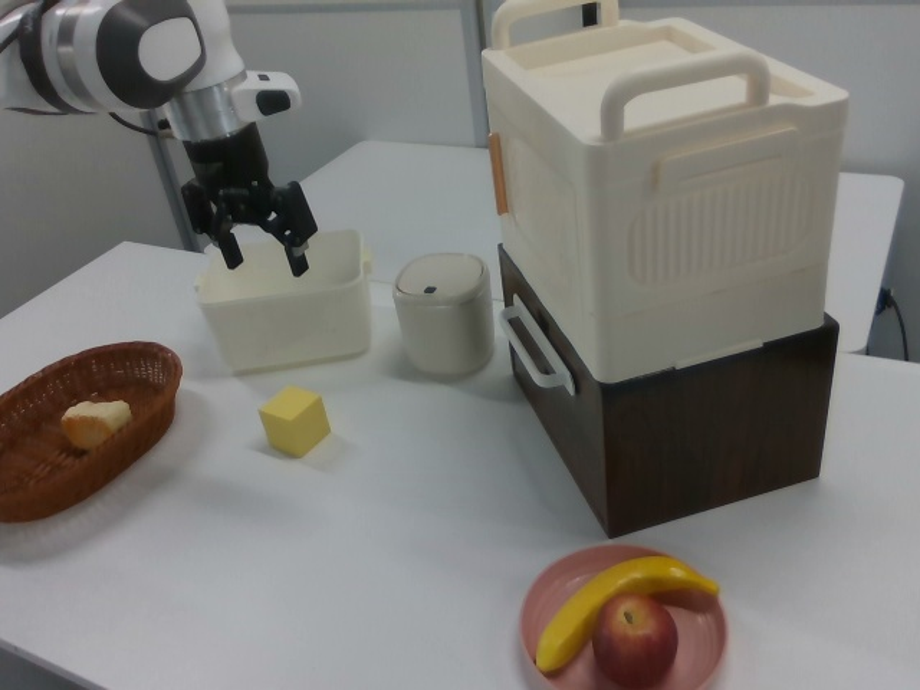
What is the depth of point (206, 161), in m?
0.858
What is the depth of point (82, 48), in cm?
70.6
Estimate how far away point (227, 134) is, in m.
0.852
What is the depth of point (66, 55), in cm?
71.4
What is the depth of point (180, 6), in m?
0.751
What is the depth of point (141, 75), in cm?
72.0
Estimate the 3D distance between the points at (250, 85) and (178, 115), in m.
0.073
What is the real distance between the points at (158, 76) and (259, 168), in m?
0.164
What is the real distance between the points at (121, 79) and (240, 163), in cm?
16.5
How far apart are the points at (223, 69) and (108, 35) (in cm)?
13.0
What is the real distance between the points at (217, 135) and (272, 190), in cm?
7.5
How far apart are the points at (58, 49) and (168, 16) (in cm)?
9.3
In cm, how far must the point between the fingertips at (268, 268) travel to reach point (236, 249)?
4.7
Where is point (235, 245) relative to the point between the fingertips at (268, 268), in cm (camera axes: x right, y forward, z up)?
-4.0, 1.2, 2.7
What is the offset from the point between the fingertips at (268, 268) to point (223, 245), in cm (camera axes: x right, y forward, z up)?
-4.8, -0.4, 2.5
